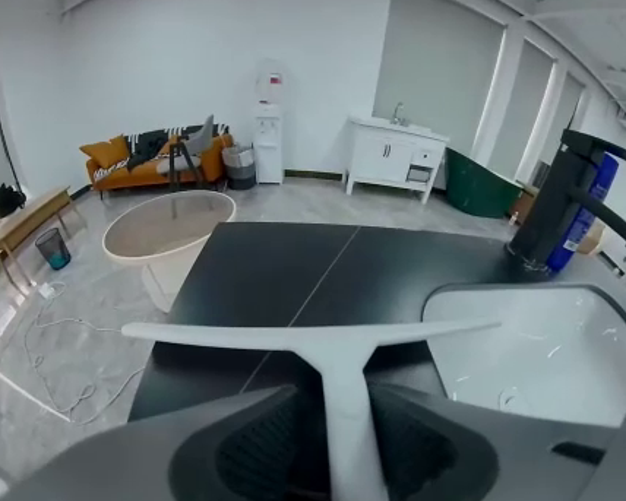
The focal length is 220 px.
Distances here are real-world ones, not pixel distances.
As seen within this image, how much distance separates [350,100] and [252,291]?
2763 mm

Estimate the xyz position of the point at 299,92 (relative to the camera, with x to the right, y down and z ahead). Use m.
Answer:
(-0.170, -1.746, 2.223)

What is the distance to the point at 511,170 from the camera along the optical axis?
266.9cm

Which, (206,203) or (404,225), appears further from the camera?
(404,225)

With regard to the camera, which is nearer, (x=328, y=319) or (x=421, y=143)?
(x=328, y=319)

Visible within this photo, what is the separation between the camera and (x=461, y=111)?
2330 mm

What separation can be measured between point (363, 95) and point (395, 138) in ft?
2.266

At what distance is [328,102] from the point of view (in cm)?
228.6

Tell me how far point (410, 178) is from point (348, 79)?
1292 millimetres

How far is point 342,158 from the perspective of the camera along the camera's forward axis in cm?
263.9

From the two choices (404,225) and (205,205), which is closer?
(205,205)

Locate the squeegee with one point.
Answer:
(329,339)

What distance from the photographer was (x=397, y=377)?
115 mm

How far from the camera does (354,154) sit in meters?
2.162

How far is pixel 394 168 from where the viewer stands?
87.84 inches

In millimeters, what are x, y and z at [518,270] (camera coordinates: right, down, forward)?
(254, 17, 210)

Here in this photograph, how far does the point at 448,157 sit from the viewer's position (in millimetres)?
2291

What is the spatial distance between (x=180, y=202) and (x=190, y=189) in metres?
1.322
